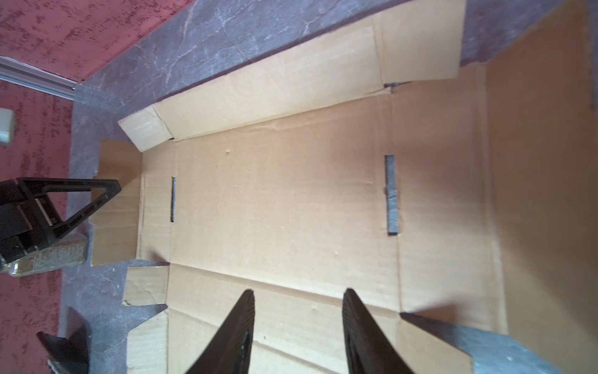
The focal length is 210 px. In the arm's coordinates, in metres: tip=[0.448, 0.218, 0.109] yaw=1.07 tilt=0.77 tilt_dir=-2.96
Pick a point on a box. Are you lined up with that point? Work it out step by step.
Box: pixel (256, 204)
Where the gripper would land if lowered straight down: (350, 257)
Error right in the image ≈ -0.098 m
Error up in the image ≈ 0.041 m
Image right, in the arm's axes = (cos(yaw), sin(yaw)) = (cos(1.07), sin(1.07)) = (0.480, 0.877)
Image up, in the arm's axes = (-sin(yaw), cos(yaw)) = (-0.877, 0.480)
Move = error right × image right + error up × image up = -0.098 × (0.480, 0.877) + 0.041 × (-0.877, 0.480) = (-0.083, -0.066) m
Goal = tip + move = (0.448, 0.218) + (-0.083, -0.066) = (0.365, 0.152) m
Distance to move = √((-0.083)² + (-0.066)²) = 0.106 m
Lined up (within 0.02 m)? 0.106 ≥ 0.02, so no
